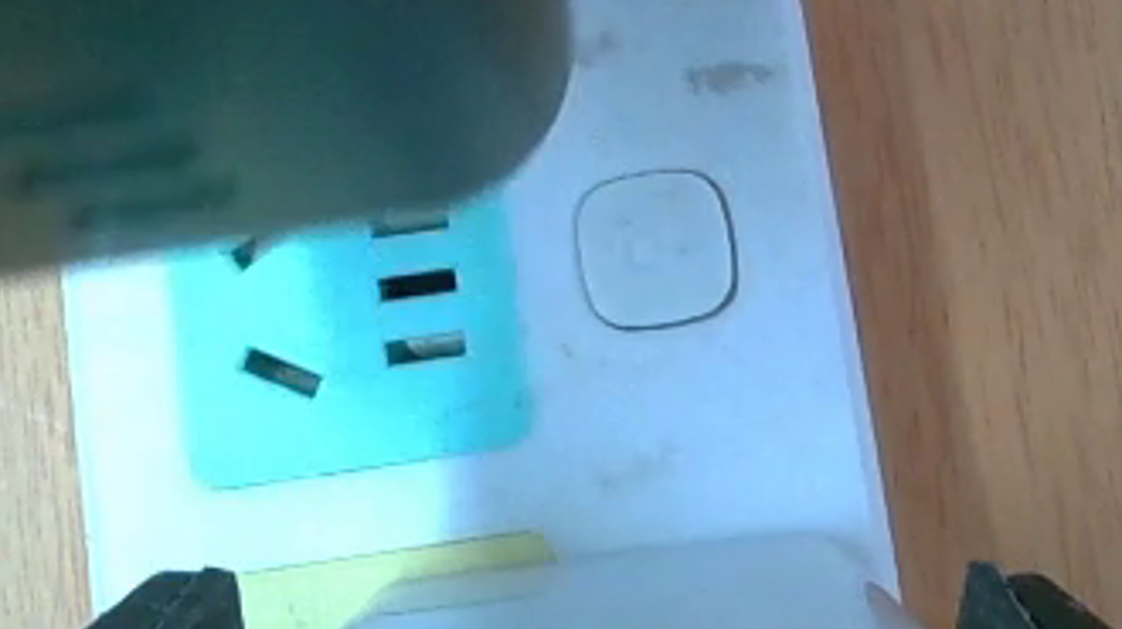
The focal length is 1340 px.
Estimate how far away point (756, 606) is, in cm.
9.4
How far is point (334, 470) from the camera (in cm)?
12.8
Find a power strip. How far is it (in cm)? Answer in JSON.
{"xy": [654, 331], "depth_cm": 13.0}
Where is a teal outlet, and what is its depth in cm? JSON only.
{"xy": [351, 348], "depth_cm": 12.9}
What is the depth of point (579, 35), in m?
0.134
